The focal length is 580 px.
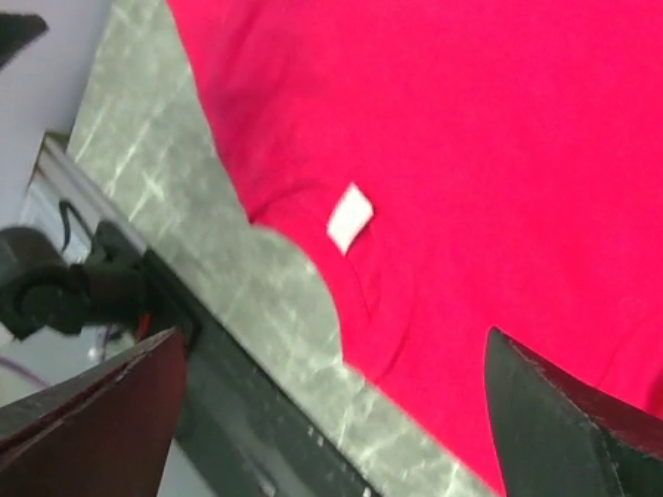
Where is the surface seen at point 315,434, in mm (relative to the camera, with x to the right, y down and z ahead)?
(-12, 138, 426)

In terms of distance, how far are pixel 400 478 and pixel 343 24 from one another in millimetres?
325

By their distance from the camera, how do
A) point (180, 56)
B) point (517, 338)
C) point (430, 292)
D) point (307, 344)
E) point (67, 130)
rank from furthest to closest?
point (67, 130), point (180, 56), point (307, 344), point (430, 292), point (517, 338)

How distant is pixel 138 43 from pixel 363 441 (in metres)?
0.471

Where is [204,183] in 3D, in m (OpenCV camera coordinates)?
(-0.115, -0.058, 0.532)

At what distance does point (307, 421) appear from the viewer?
1.421ft

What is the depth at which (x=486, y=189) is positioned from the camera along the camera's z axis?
350 mm

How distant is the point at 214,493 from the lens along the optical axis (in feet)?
1.609

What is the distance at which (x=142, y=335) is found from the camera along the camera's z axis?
1.850 feet

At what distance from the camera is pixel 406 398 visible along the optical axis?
14.83 inches

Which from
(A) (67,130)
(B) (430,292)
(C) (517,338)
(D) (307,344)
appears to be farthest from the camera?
(A) (67,130)

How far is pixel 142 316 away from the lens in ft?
1.842

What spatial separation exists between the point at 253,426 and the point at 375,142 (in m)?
0.244

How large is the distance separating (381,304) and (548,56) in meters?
0.184

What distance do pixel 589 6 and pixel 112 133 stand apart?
0.500 m

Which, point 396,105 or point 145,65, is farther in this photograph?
point 145,65

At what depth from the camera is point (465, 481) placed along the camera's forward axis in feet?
1.138

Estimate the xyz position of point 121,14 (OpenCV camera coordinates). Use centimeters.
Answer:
(-22.8, -25.6, 64.8)

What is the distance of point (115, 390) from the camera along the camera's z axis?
106 millimetres

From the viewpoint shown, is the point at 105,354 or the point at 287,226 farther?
the point at 105,354

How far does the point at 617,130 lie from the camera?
0.303 m

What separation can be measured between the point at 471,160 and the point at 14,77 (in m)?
0.579

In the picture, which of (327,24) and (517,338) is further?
(327,24)
